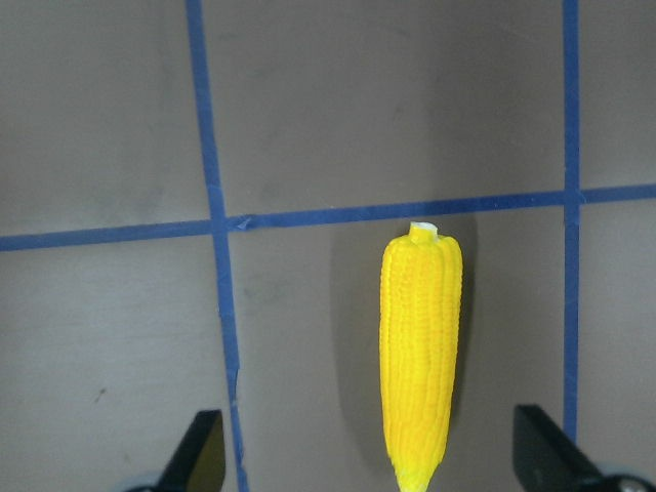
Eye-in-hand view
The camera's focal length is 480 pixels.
Q1. Judge whether point (x=59, y=258) lies more than 0.7 meters away from the camera. Yes or no?
A1. No

Q2. Judge whether point (x=459, y=140) lies more than 0.2 meters away from the camera. Yes or no?
A2. Yes

Q3. Judge whether point (x=458, y=160) lies more than 0.14 meters away from the camera. Yes or no?
A3. Yes

Q4. Judge whether point (x=302, y=179) lies more than 0.7 meters away from the camera. Yes or no?
A4. No

Q5. Judge whether point (x=392, y=300) lies more than 0.2 meters away from the camera. Yes or no?
A5. Yes

